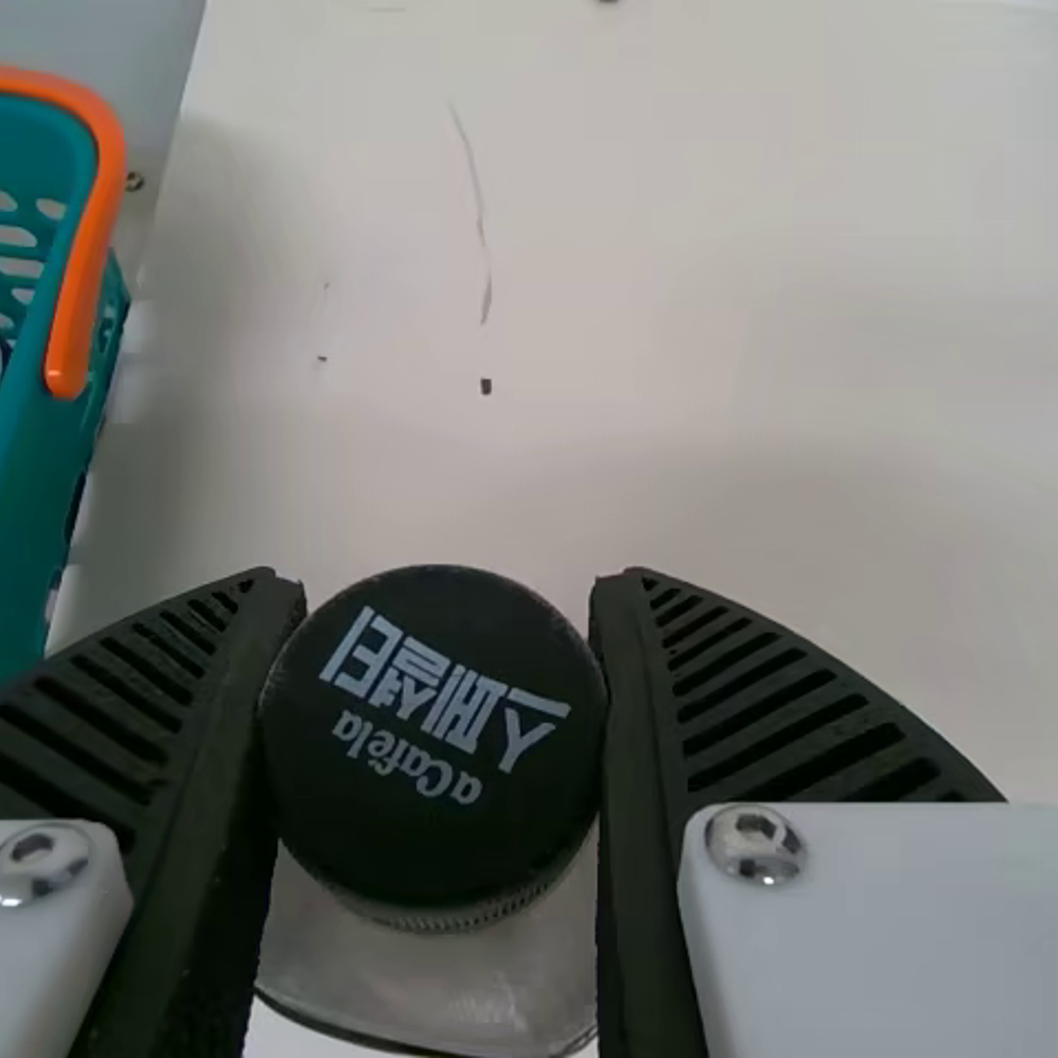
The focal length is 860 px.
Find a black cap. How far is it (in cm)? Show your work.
Position in the image: (435, 699)
Edge pixels: (434, 567), (434, 926)
Size in pixels = 926 - 567 = 359 px
True size ≈ 3.9 cm
Distance = focal length * true size / size in pixels = 860 * 3.9 / 359 = 9.3 cm
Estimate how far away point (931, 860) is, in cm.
6.6
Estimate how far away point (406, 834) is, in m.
0.088
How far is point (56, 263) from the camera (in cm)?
23.6
